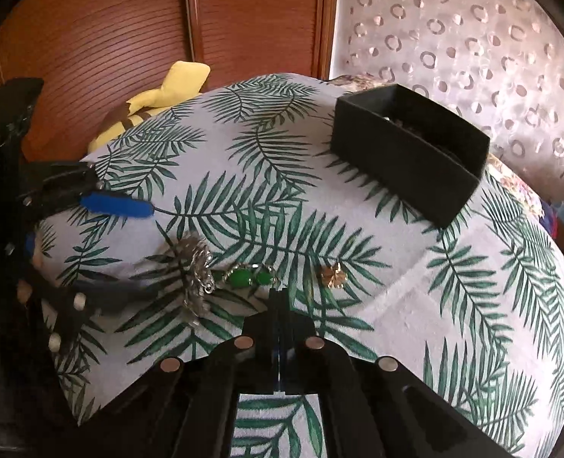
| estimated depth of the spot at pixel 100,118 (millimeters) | 553 |
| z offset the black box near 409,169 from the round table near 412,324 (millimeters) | 38 |
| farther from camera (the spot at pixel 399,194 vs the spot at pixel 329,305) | spot at pixel 399,194 |
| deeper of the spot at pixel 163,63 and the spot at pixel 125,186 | spot at pixel 163,63 |
